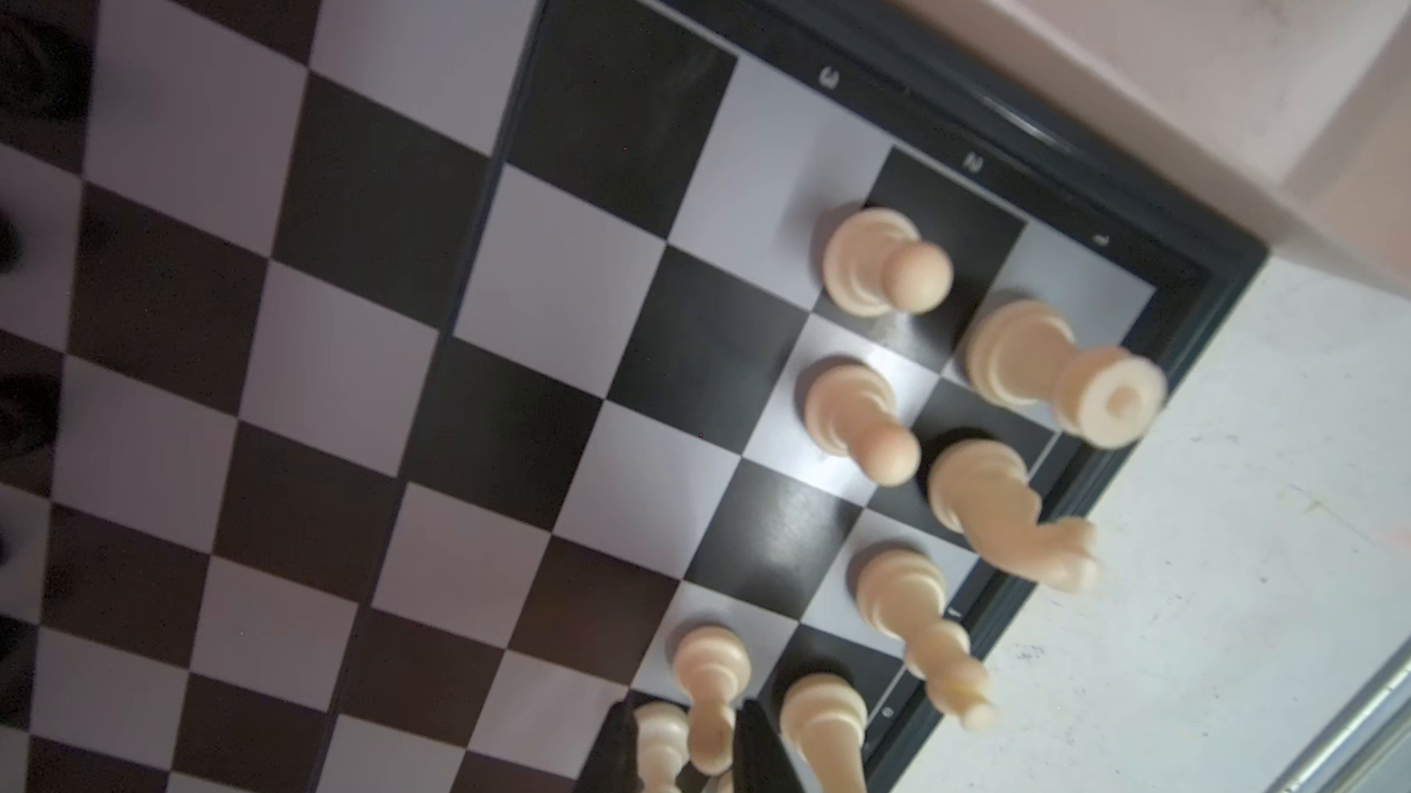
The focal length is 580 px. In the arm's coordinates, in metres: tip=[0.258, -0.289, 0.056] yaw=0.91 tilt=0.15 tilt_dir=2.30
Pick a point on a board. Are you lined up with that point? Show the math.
Board: at (824, 478)
Spot straight below the gripper: (668, 640)
Gap right in the image ~ 0.030 m
Gap up in the image ~ 0.033 m
Image right, in the arm's axes = (cos(yaw), sin(yaw)) = (cos(0.91), sin(0.91)) = (0.614, 0.790)
Image up, in the arm's axes = (-sin(yaw), cos(yaw)) = (-0.790, 0.614)
Move = gap right * image right + gap up * image up = 0.030 * (0.614, 0.790) + 0.033 * (-0.790, 0.614) = (-0.008, 0.044) m
New position = tip + move = (0.258, -0.289) + (-0.008, 0.044) = (0.250, -0.245) m
Length of the move = sqrt((-0.008)**2 + 0.044**2) = 0.045 m
Lined up (within 0.02 m)? 0.045 >= 0.02, so no
